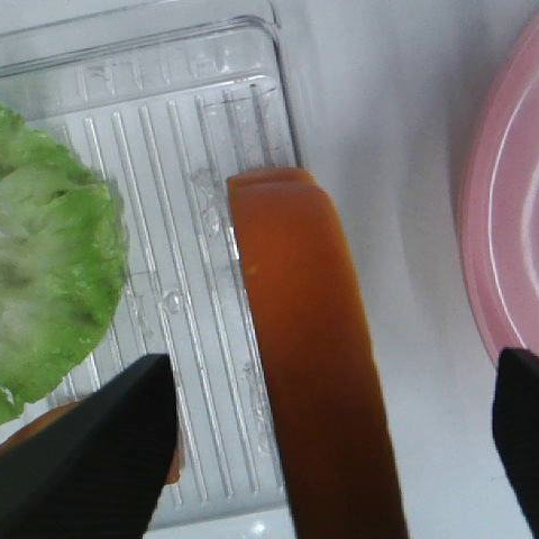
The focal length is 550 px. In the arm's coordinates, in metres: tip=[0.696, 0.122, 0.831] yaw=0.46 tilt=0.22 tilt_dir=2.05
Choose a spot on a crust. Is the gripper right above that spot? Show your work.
Crust: at (312, 337)
Going straight down, the gripper lands at: (332, 390)
Error right in the picture ≈ -0.005 m
Error up in the picture ≈ 0.022 m
Picture right, in the arm's axes = (cos(yaw), sin(yaw)) = (cos(0.46), sin(0.46)) = (0.896, 0.444)
Picture up, in the arm's axes = (-sin(yaw), cos(yaw)) = (-0.444, 0.896)
Move = error right × picture right + error up × picture up = -0.005 × (0.896, 0.444) + 0.022 × (-0.444, 0.896) = (-0.014, 0.017) m
Target = tip + move = (0.696, 0.122) + (-0.014, 0.017) = (0.682, 0.139) m
Length of the move = √((-0.014)² + 0.017²) = 0.022 m
Lined up (within 0.02 m)? 0.022 ≥ 0.02, so no
